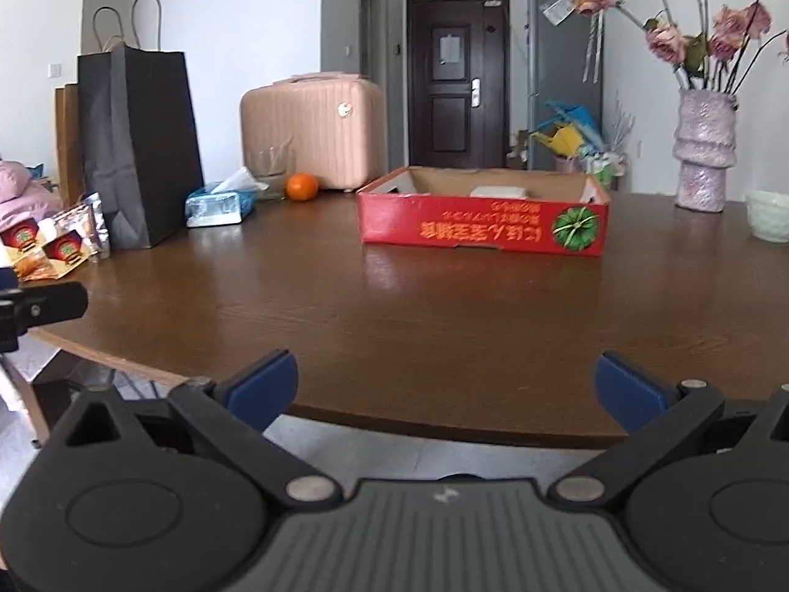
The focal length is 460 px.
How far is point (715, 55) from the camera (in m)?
0.665
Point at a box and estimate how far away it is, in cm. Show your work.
Position in the image: (410, 206)
Edges: (357, 201), (608, 216)
Apparent span = sqrt((608 - 357)^2 + (216 - 201)^2) = 251 px
Actual span: about 32.2 cm
Depth = focal length * actual span / apparent span = 460 * 32.2 / 251 = 59.0 cm
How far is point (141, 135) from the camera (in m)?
0.579
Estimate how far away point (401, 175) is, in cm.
76.0
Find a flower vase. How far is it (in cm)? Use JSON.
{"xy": [708, 119], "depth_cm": 73.9}
